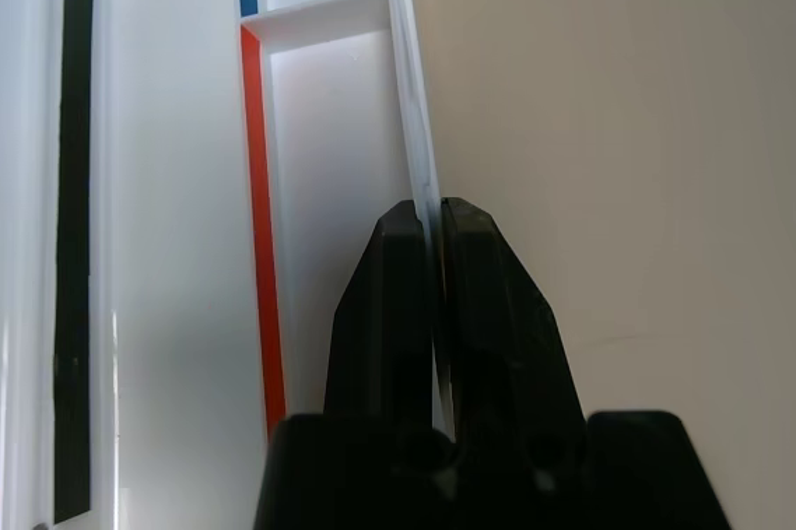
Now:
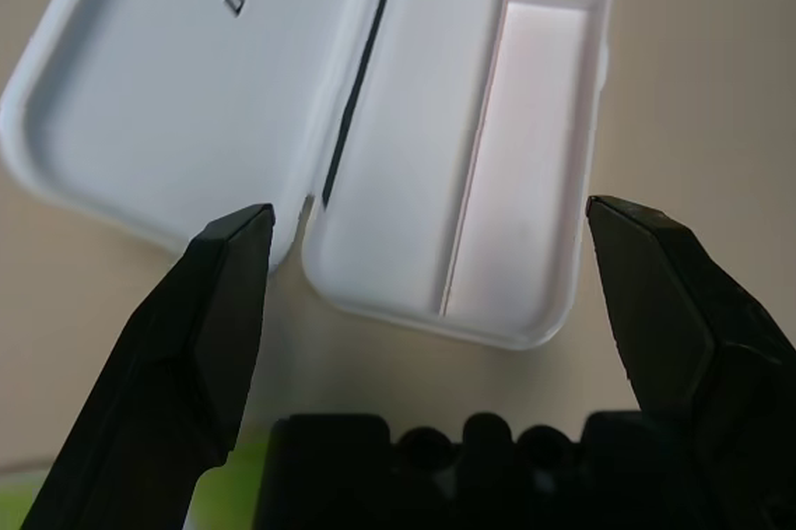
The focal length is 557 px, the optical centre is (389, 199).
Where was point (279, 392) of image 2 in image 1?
out of view
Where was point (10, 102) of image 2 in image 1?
out of view
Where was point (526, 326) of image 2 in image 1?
out of view
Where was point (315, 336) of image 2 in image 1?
out of view
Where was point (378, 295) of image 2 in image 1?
out of view
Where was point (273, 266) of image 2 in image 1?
out of view
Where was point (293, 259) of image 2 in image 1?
out of view
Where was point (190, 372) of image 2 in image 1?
on the gripper
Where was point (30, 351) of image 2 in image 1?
out of view
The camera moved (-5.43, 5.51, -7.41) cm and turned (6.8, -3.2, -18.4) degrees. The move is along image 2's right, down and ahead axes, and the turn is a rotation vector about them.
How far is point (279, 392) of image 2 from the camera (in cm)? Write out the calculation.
Same point in image 1: out of view, so can't triangulate
Estimated depth: about 17.3 cm
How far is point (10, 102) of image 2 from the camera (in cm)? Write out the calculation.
Same point in image 1: out of view, so can't triangulate
Estimated depth: about 11.2 cm
